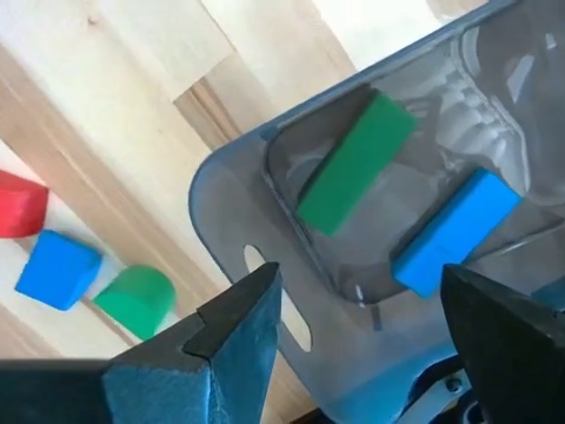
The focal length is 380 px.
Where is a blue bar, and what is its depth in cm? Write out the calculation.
Pixel: (453, 233)
Edges: (401, 284), (503, 181)
Size in pixels = √((503 - 401)² + (284 - 181)²) = 145 px
True size ≈ 7.6 cm
Distance from the camera = focal length · true size / size in pixels = 380 · 7.6 / 145 = 19.9 cm
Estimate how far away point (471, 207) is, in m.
0.20
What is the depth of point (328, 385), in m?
0.18
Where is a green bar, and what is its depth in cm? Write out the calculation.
Pixel: (352, 164)
Edges: (307, 225), (400, 106)
Size in pixels = √((400 - 307)² + (225 - 106)²) = 151 px
True size ≈ 7.7 cm
Distance from the camera = focal length · true size / size in pixels = 380 · 7.7 / 151 = 19.4 cm
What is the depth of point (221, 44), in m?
0.19
